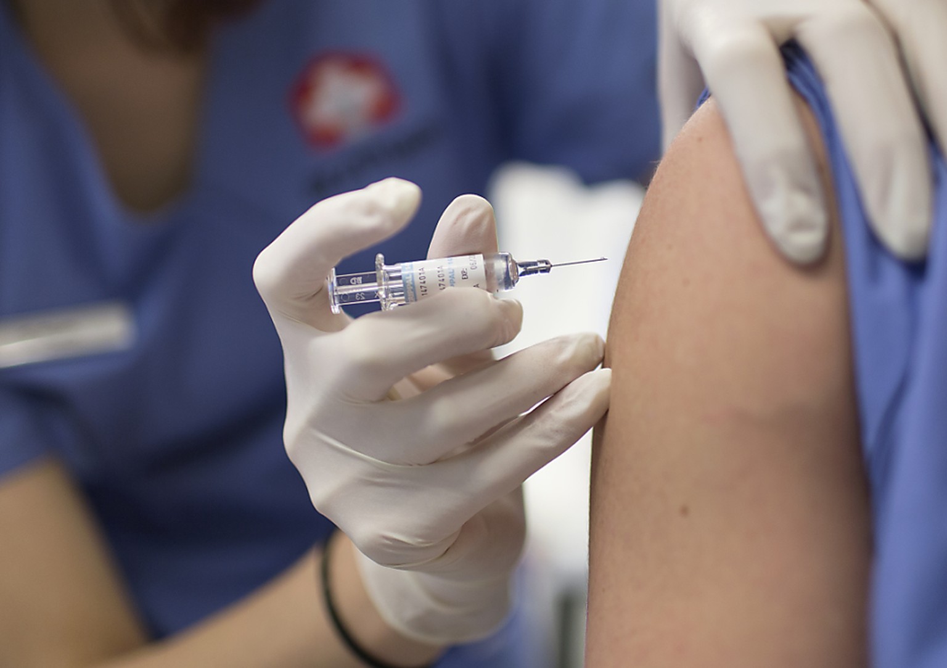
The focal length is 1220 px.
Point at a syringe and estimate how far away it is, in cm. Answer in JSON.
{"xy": [431, 277], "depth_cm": 37.8}
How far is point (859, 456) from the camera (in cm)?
33.6
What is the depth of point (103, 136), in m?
0.548
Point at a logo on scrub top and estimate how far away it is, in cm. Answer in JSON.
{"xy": [343, 98], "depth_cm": 56.2}
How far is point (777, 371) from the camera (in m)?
0.334
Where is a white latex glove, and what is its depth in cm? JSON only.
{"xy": [424, 437], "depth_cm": 37.4}
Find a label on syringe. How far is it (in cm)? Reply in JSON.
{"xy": [442, 275], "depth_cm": 37.8}
